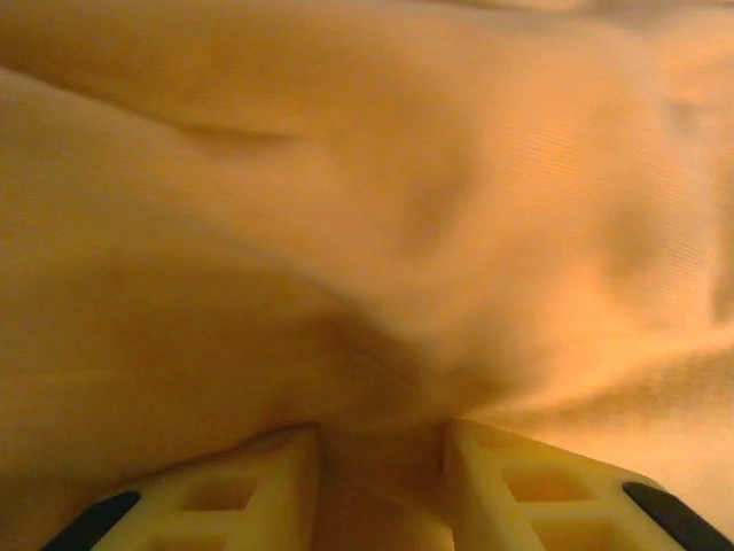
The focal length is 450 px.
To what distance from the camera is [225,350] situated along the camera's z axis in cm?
8.4

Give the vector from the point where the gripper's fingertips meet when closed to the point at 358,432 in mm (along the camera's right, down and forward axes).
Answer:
(-4, -3, -3)

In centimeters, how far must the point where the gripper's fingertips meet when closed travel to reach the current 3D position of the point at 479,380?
2.5

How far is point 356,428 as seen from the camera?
0.090 m

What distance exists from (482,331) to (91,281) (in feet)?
0.248

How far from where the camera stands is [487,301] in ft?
0.319

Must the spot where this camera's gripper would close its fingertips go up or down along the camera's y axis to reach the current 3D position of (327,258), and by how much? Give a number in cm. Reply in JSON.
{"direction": "up", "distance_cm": 3.8}

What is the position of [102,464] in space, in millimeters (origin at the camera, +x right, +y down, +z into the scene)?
(-46, 32, 75)

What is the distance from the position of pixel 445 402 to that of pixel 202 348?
0.165ft

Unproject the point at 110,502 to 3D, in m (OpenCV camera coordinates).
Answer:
(-0.037, 0.032, 0.062)

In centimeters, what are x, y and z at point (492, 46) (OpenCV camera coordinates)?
(2.5, -4.8, 9.2)

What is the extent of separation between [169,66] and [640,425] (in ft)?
0.427

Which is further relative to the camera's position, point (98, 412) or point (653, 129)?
point (653, 129)

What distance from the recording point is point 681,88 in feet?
0.343

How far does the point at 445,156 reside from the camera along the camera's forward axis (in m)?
0.090

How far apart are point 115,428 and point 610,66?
0.122 metres

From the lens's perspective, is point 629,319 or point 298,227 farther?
point 629,319

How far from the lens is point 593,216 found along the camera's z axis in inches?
3.87

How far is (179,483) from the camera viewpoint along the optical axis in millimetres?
66

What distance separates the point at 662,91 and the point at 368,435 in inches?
4.00

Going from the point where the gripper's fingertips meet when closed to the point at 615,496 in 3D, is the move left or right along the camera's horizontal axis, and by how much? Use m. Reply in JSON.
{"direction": "right", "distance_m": 0.032}

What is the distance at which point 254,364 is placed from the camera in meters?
0.086

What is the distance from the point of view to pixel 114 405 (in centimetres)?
7.6
